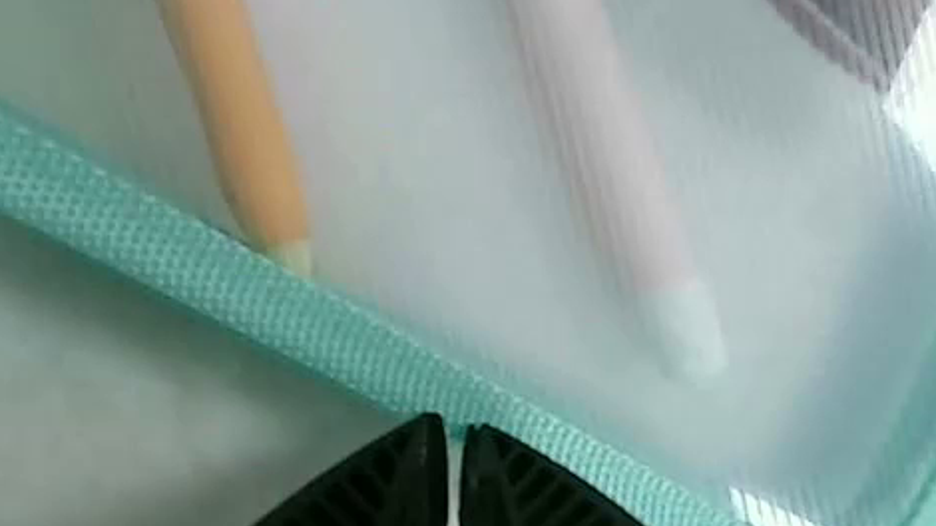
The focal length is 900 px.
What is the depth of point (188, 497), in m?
0.147
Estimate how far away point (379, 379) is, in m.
0.132
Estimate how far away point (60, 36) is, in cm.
12.9
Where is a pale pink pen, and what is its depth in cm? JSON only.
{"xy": [596, 128], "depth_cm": 15.9}
